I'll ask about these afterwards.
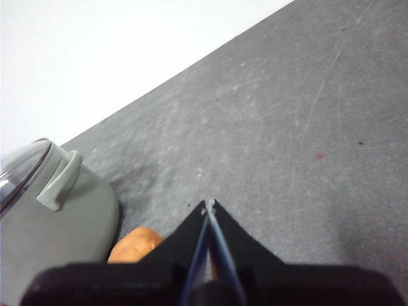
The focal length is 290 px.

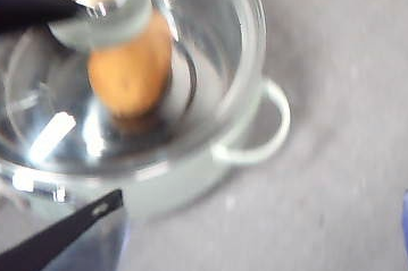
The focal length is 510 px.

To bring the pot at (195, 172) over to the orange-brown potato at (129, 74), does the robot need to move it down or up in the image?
Up.

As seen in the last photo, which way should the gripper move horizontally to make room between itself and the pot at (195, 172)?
Right.

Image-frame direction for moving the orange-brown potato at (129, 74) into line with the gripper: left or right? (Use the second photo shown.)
Right.

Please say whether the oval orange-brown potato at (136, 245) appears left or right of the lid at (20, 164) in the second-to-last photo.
Right.

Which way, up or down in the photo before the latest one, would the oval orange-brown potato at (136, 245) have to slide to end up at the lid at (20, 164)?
Up.

